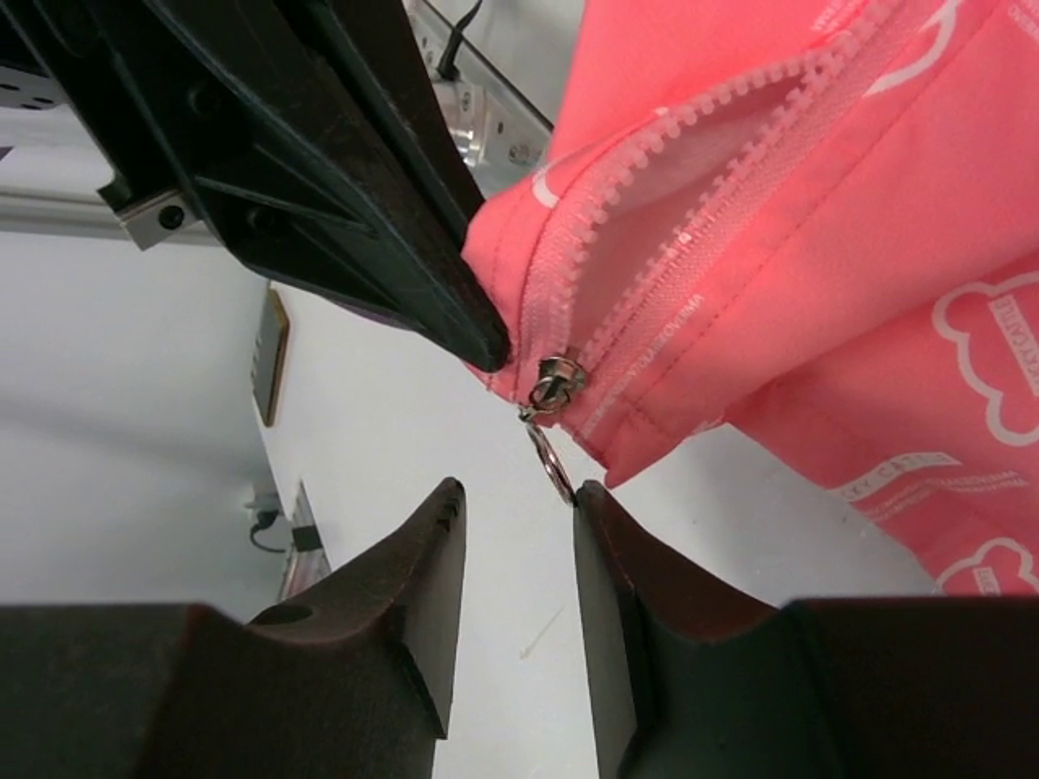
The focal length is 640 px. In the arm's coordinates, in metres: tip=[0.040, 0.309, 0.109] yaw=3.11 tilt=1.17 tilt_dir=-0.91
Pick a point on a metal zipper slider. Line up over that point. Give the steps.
Metal zipper slider: at (556, 378)
Spot straight below the gripper: (824, 449)
Offset right in the image ~ 0.028 m (measured in the arm's xy plane; from this camera angle, the point appears left of the landing spot)
Offset up in the image ~ 0.027 m
Image right, in the arm's axes = (cos(yaw), sin(yaw)) = (cos(3.11), sin(3.11)) = (-1.000, 0.032)
Image up, in the arm's axes = (-sin(yaw), cos(yaw)) = (-0.032, -1.000)
Move = offset right * image right + offset up * image up = 0.028 * (-1.000, 0.032) + 0.027 * (-0.032, -1.000) = (-0.029, -0.026) m
Target = tip + move = (0.040, 0.309) + (-0.029, -0.026) = (0.011, 0.283) m
Distance to move = sqrt((-0.029)**2 + (-0.026)**2) = 0.039 m
Lined up already (within 0.02 m)? 0.039 >= 0.02, so no
